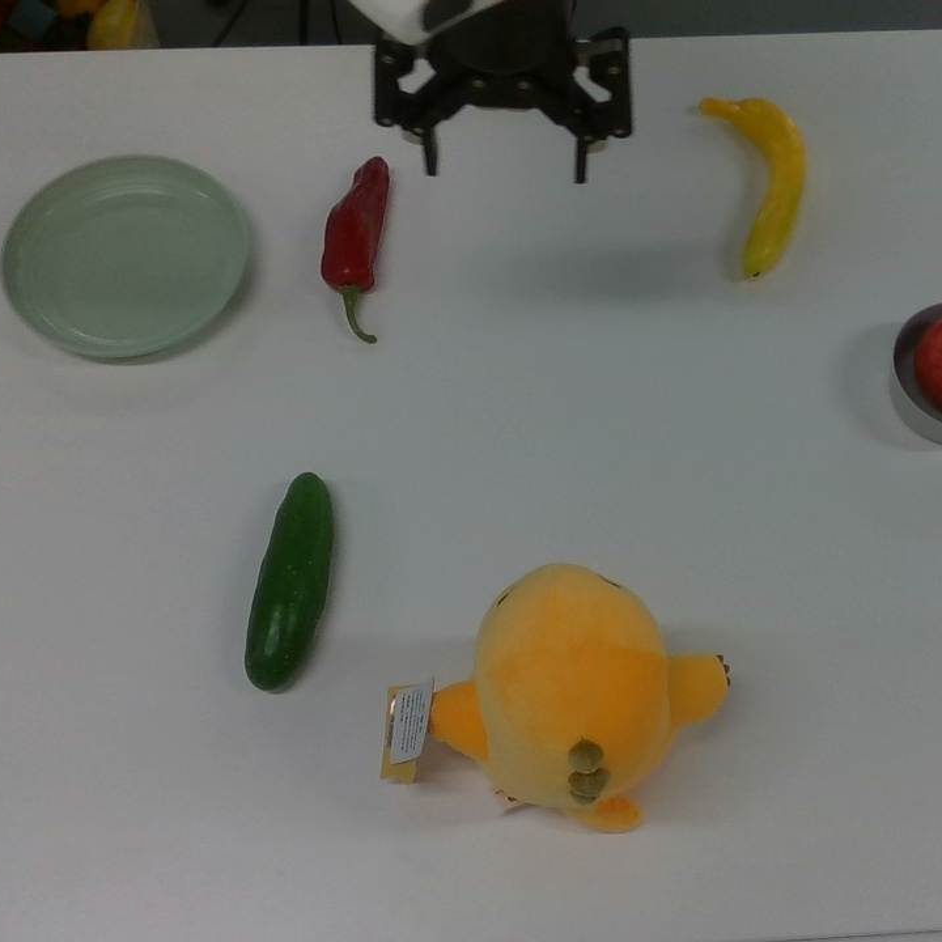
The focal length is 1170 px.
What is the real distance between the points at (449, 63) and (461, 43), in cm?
4.3
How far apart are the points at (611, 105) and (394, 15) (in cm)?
17.2
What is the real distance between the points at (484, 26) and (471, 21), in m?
0.007
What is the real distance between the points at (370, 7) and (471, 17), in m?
0.065
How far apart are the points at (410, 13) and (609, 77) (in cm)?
15.2
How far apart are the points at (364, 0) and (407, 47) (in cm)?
10.7
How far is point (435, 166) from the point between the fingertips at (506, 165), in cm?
4.6
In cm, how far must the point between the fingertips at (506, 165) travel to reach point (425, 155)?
5.3
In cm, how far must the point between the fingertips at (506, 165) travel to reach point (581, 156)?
5.4
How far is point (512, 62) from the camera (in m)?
0.607
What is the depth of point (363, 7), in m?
0.544
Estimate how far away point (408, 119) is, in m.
0.692
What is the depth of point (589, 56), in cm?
64.4
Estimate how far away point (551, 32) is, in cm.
60.3
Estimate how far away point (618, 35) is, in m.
0.643
